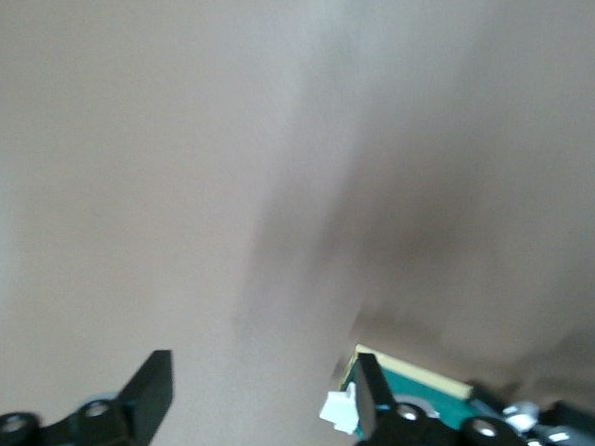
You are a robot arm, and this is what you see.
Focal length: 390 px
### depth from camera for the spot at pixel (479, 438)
Roughly 97 mm.

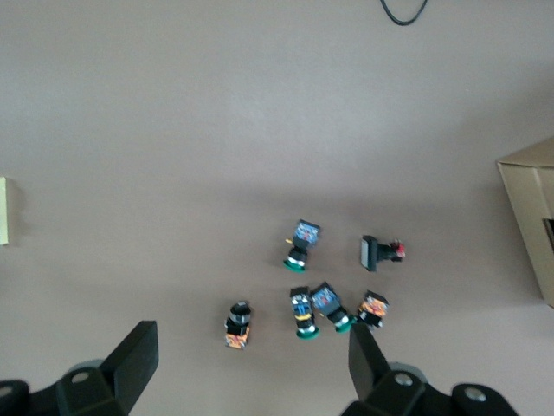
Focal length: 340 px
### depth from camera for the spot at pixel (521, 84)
Roughly 476 mm.

